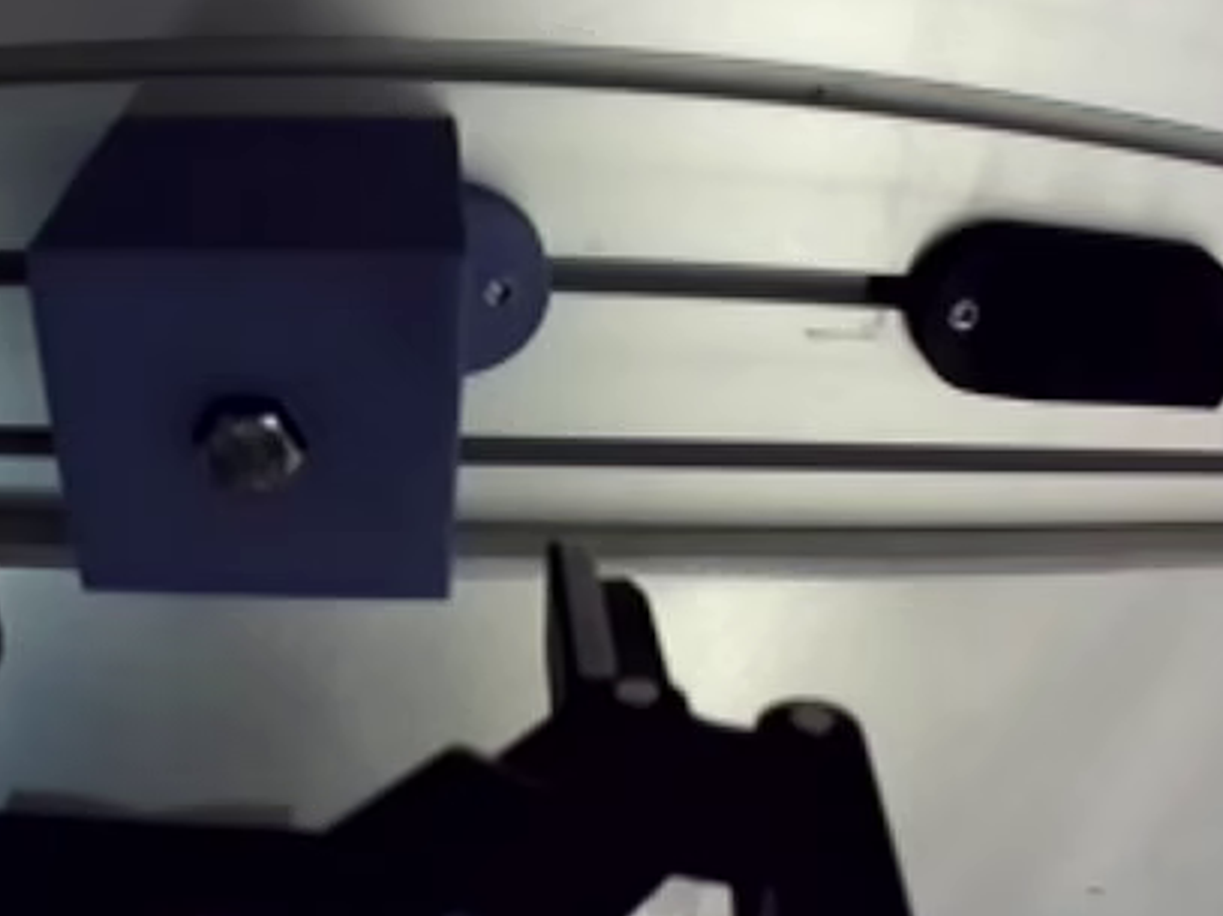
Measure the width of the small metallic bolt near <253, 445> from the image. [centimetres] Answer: 1.9cm
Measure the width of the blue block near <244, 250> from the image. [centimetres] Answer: 7.2cm
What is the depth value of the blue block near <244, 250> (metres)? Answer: 0.183m
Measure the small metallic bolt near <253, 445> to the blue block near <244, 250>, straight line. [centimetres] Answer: 3.6cm
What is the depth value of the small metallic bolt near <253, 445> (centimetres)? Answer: 20.0cm
